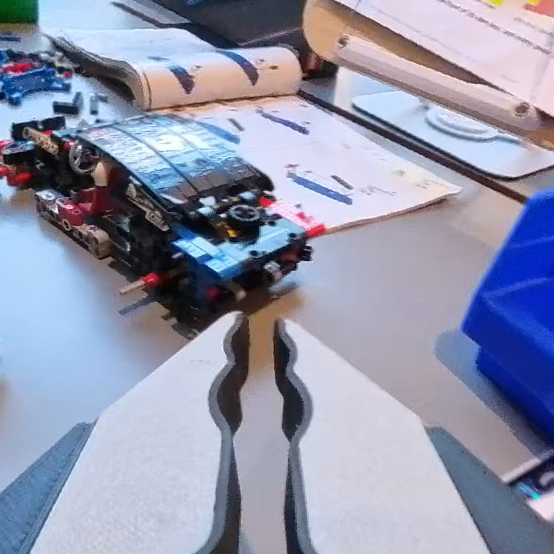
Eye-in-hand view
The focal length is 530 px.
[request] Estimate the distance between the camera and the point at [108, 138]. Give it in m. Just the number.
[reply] 0.325
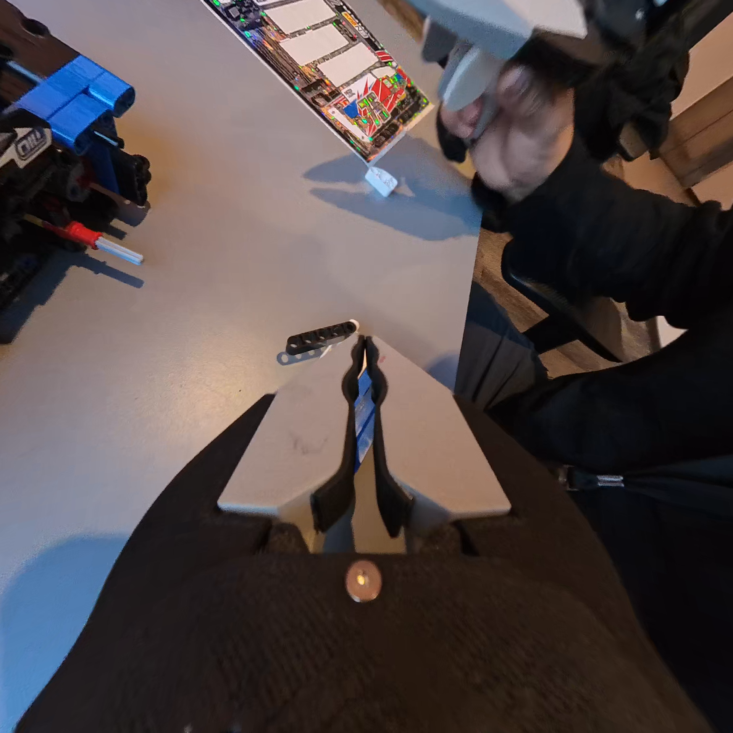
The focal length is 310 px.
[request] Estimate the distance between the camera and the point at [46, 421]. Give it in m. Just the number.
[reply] 0.113
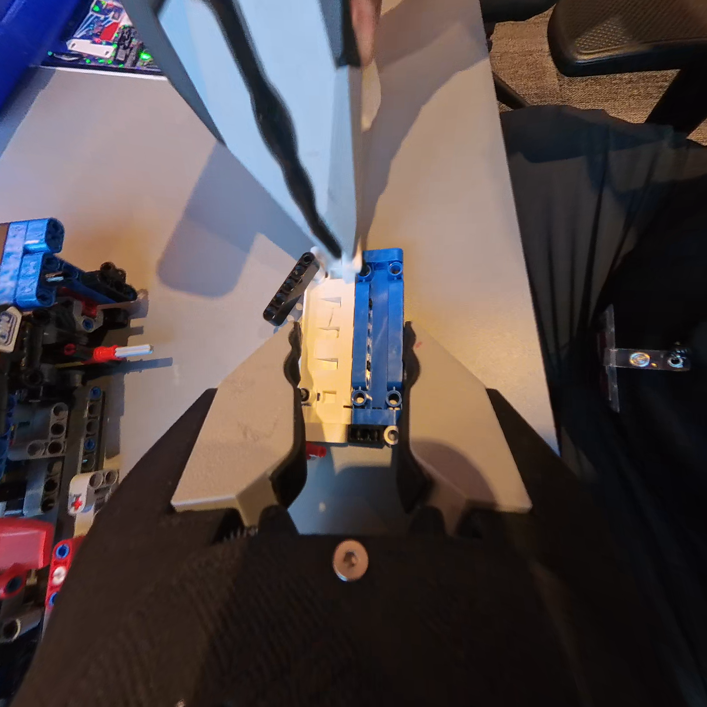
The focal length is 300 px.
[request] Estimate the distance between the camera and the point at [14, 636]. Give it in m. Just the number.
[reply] 0.109
